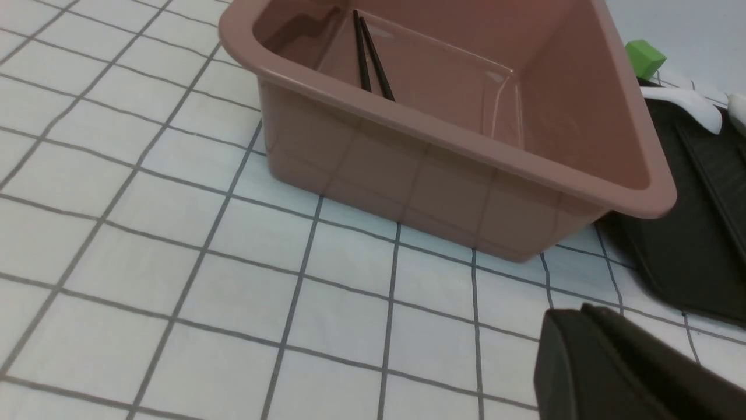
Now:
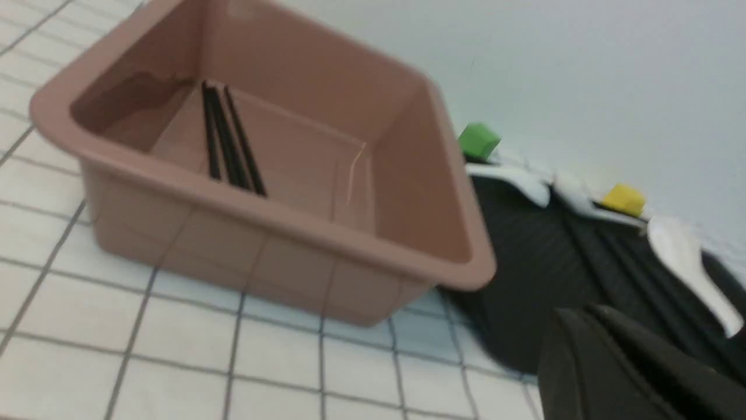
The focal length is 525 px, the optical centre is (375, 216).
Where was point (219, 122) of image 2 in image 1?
[368, 52]
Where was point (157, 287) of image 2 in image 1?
[323, 214]
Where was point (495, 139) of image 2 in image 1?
[660, 58]
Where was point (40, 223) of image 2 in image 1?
[222, 152]
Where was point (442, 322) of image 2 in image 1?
[599, 261]
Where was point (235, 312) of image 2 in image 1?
[393, 241]
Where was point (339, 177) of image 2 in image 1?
[487, 106]
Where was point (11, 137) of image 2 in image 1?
[192, 73]
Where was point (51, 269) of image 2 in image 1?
[233, 195]
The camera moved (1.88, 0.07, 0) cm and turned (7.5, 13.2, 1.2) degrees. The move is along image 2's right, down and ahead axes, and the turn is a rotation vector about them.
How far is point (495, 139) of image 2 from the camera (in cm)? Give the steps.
In image 1: (660, 58)
Lens distortion: small
Corrected for the turn = (660, 58) rotated by (-7.5, -13.2, -1.2) degrees = (511, 137)
Disparity in x = 511 - 495 = 16 px
Pixels from centre = 511 - 375 = 136 px
Depth = (focal length · move right - pixels from centre · move ahead) / disparity = (525 · 1.88 - 136 · 0) / 16 = (987 - 0) / 16 = 987 / 16 = 61.7 cm
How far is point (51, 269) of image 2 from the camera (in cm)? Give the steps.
In image 1: (233, 195)
Lens distortion: small
Corrected for the turn = (233, 195) rotated by (-7.5, -13.2, -1.2) degrees = (91, 270)
Disparity in x = 91 - 51 = 40 px
Pixels from centre = 91 - 375 = -284 px
Depth = (focal length · move right - pixels from centre · move ahead) / disparity = (525 · 1.88 - (-284) · 0) / 40 = (987 - 0) / 40 = 987 / 40 = 24.7 cm
